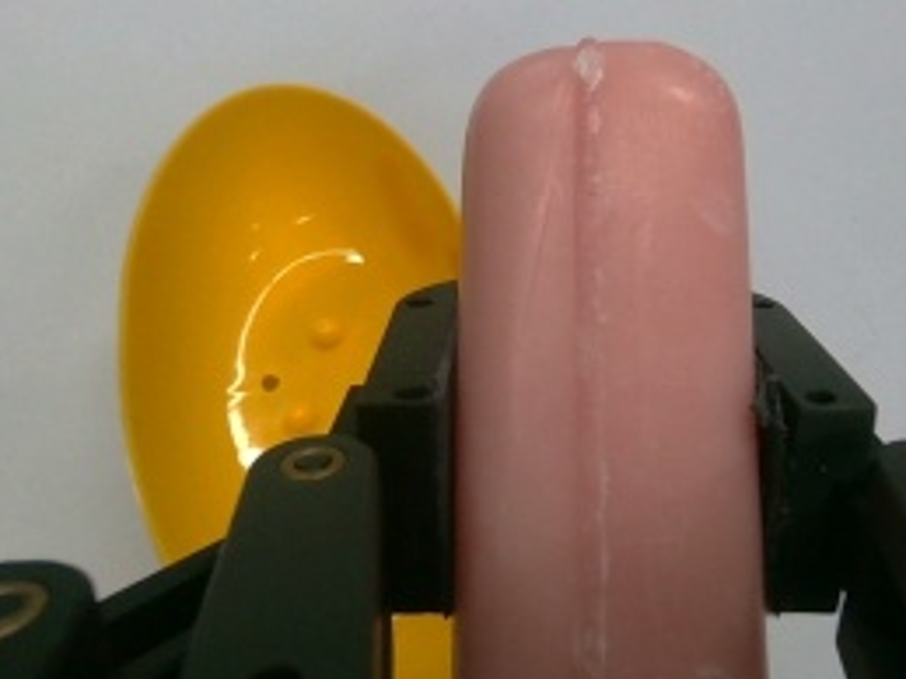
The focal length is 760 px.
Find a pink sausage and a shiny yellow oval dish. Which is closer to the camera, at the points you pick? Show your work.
Pink sausage: pixel (599, 400), depth ≈ 7.3 cm
Shiny yellow oval dish: pixel (274, 348), depth ≈ 17.4 cm
Depths: 7.3 < 17.4
Closer to the camera: pink sausage
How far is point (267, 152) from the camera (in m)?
0.17
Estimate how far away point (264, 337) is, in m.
0.17
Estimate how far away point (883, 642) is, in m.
0.07
